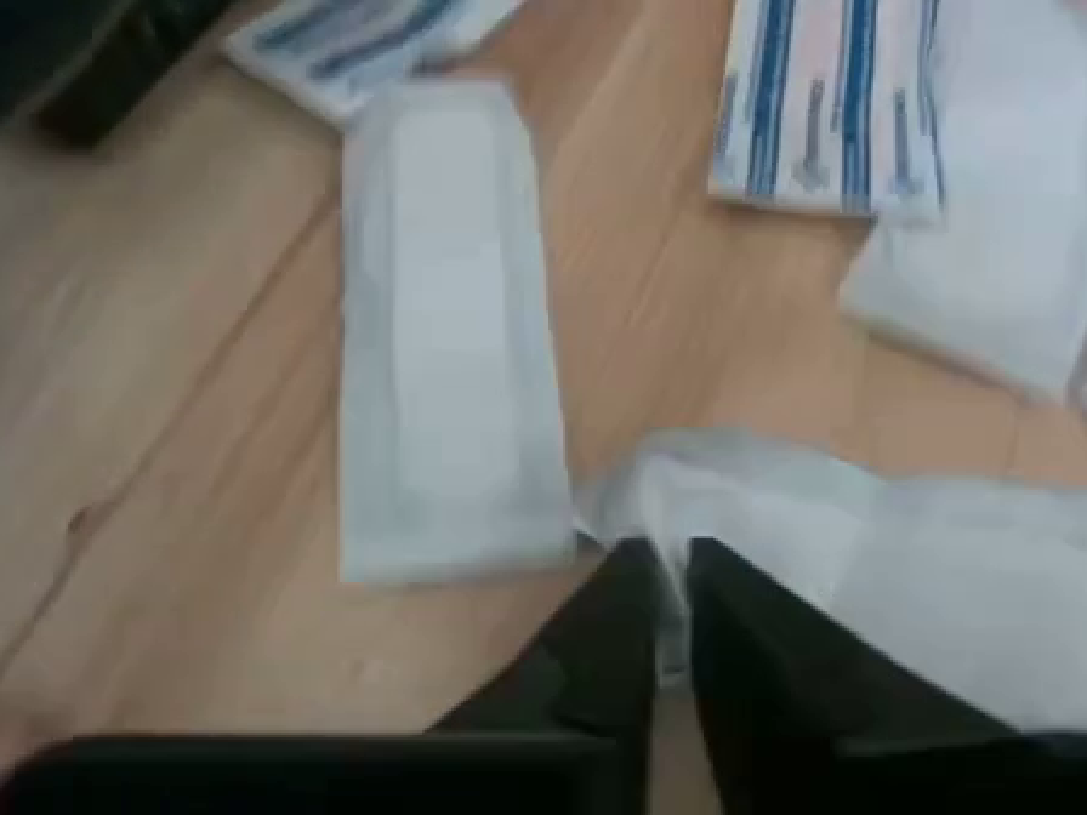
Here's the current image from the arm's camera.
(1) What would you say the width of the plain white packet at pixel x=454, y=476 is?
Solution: 3.2 centimetres
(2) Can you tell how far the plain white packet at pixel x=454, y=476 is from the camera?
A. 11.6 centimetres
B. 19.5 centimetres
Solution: A
